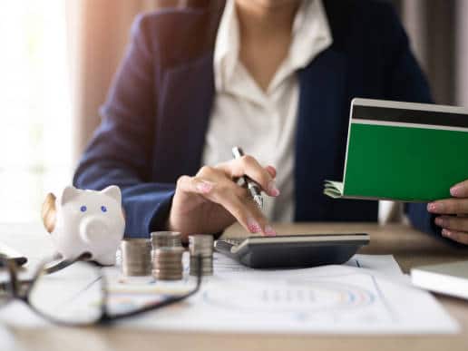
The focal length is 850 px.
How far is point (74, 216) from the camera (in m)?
0.810
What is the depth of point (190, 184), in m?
0.931
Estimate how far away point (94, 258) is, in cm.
82.6
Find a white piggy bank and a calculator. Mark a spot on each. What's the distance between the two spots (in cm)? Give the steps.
White piggy bank: at (85, 222), depth ≈ 80.9 cm
Calculator: at (292, 249), depth ≈ 78.8 cm
Gap across the image ≈ 19.7 cm
Depth gap = 80.9 - 78.8 = 2.1 cm
Distance = √(gap across the image² + depth gap²) = √(19.7² + 2.1²) = 19.8 cm
